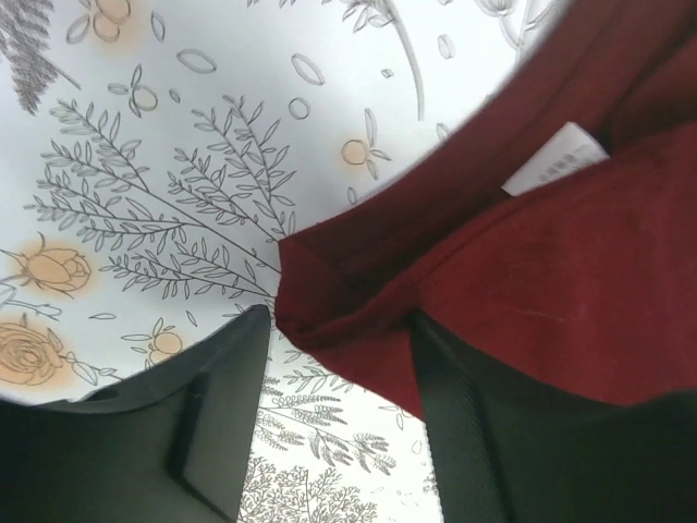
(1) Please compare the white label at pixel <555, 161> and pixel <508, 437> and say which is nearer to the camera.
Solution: Pixel <508, 437>, by the look of it.
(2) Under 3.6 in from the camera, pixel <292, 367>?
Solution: No
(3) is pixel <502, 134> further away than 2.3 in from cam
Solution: Yes
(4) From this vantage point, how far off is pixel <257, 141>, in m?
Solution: About 0.134 m from the camera.
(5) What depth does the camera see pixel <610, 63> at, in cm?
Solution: Around 13.6 cm.
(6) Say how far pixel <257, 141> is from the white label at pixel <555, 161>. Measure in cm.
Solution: Best guess: 10.1 cm.
